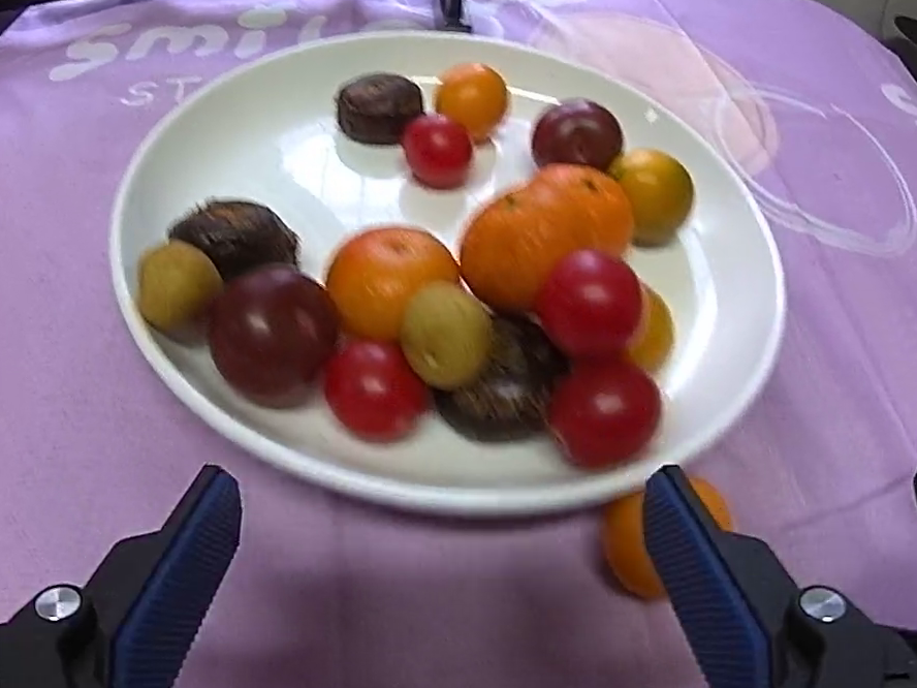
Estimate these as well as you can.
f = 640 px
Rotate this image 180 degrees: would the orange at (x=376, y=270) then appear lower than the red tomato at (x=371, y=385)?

yes

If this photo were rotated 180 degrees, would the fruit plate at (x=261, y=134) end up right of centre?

yes

